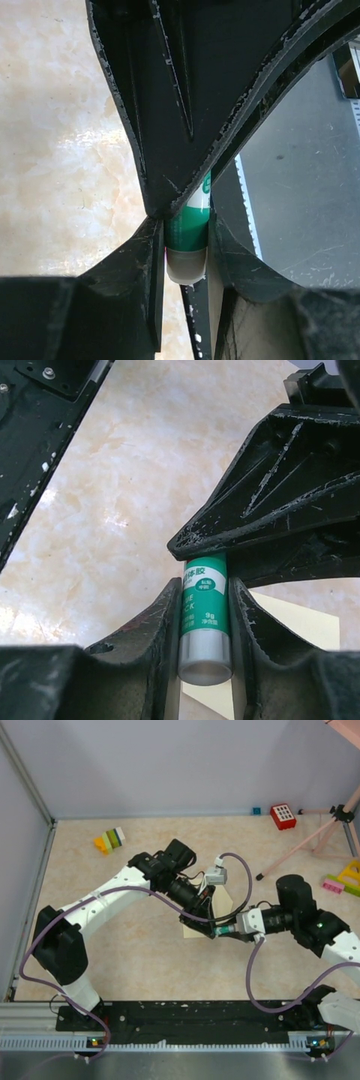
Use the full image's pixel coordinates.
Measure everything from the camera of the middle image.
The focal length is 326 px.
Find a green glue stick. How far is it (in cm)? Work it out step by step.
Location: (204, 600)
Edge pixels: (205, 556), (205, 685)
Size in pixels = 685 − 556 = 129 px
Physical size ≈ 5.0 cm
Depth = focal length × physical size / size in pixels = 326 × 5.0 / 129 = 12.6 cm
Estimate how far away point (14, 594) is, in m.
0.296
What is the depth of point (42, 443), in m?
0.357
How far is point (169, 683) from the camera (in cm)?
9.1
